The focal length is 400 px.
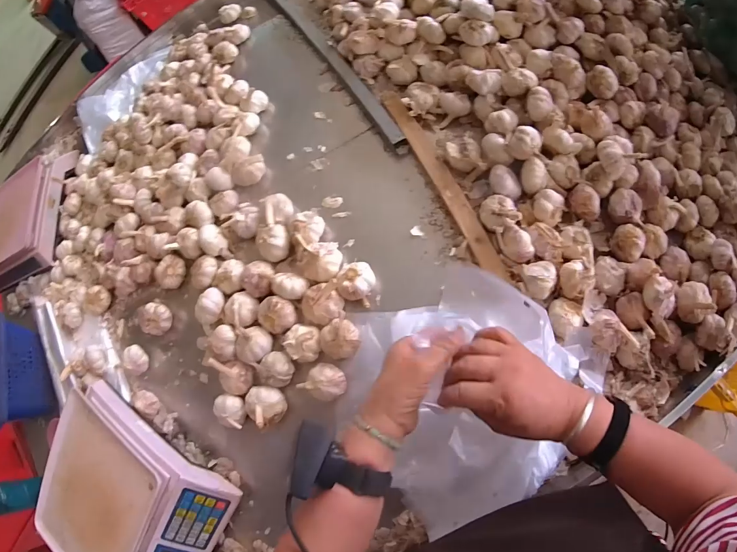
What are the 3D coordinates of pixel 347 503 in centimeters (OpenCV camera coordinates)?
(-1.7, 19.6, 30.7)

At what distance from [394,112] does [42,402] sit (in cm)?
87.7

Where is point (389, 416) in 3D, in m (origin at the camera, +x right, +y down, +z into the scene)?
(0.020, 0.125, 0.341)

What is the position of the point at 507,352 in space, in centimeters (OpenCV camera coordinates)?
(12.4, 6.6, 33.6)

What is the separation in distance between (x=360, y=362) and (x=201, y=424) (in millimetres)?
279

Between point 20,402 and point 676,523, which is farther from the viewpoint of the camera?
point 20,402

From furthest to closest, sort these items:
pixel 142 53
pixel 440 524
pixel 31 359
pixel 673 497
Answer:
pixel 142 53
pixel 31 359
pixel 440 524
pixel 673 497

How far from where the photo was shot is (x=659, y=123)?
1.563 feet

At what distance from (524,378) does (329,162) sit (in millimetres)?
448

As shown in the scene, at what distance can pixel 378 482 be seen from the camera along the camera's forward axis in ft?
1.071

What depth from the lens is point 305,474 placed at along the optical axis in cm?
30.8

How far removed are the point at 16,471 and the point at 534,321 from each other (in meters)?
1.351

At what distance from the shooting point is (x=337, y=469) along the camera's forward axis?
1.035ft

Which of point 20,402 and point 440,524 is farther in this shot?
point 20,402

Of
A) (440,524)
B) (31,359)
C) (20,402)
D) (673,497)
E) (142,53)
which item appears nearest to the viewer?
(673,497)

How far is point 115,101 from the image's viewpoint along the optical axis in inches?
28.49

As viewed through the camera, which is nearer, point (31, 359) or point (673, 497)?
point (673, 497)

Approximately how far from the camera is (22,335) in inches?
21.97

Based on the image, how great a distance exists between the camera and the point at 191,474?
46.3 centimetres

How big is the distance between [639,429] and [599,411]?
45 millimetres

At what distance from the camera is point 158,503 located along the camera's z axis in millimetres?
428

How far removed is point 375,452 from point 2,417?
26.38 inches

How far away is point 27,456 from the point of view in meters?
0.838
